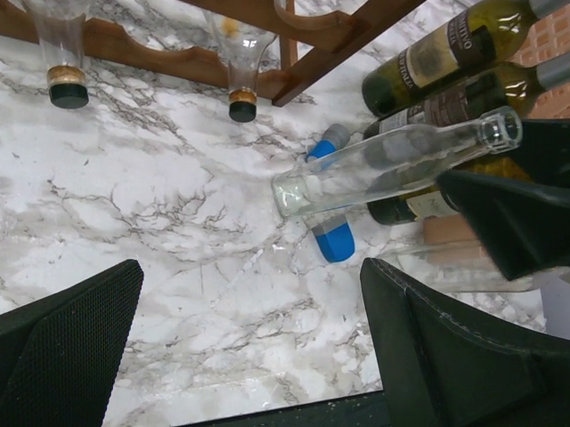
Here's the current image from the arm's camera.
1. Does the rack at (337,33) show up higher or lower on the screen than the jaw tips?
higher
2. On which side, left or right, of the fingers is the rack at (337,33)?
right
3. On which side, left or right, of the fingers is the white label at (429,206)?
right
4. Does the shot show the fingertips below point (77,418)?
no
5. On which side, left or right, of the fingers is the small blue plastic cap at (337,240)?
right
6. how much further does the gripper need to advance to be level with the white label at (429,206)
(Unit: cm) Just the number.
22.5
